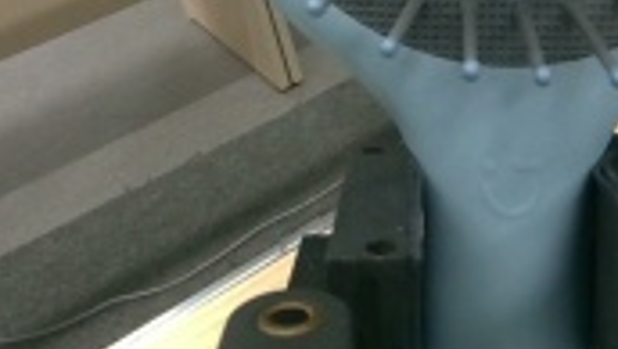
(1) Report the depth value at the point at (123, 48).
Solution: About 221.5 cm.
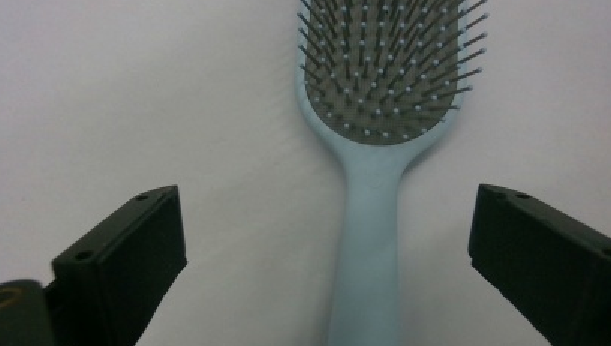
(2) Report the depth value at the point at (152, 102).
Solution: About 16.6 cm.
